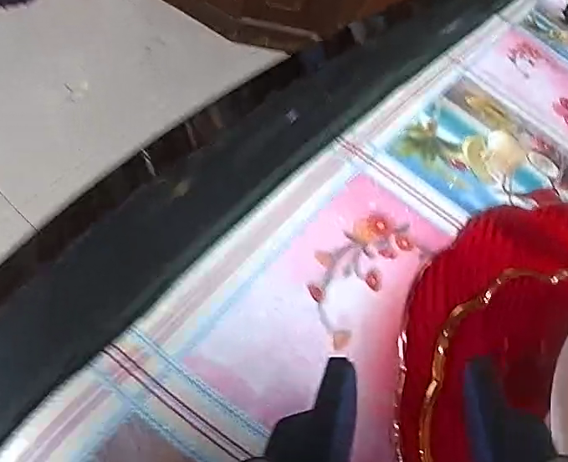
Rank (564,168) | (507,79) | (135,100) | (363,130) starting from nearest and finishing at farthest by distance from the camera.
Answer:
(363,130) → (564,168) → (507,79) → (135,100)

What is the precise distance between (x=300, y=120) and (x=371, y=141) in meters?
0.04

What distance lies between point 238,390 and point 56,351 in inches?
2.36

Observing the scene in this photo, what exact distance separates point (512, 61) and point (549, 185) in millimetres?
149

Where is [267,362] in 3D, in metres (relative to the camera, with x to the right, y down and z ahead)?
(-0.007, 0.043, 0.167)

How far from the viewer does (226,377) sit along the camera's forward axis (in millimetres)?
160

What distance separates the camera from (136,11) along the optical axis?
1.55 meters

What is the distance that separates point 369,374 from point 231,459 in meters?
0.06

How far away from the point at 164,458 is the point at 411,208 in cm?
15.6

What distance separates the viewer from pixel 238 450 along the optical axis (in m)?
0.14

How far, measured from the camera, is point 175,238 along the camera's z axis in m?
0.19

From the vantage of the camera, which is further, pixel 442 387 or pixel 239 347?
pixel 239 347

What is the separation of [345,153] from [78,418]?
16.8 centimetres

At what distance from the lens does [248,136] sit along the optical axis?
0.23 m

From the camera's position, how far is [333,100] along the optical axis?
0.872 ft

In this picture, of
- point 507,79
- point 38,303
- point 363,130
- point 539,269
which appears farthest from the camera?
point 507,79

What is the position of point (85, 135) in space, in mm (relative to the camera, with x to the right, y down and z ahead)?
(-495, -228, 1182)

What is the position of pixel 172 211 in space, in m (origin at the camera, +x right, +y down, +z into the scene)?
(-0.043, -0.007, 0.194)

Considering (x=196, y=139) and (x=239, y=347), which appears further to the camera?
(x=196, y=139)

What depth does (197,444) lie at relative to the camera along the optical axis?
5.58 inches

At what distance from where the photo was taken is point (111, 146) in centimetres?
118.2

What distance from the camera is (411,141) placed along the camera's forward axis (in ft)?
0.87

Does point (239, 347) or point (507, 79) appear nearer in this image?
point (239, 347)
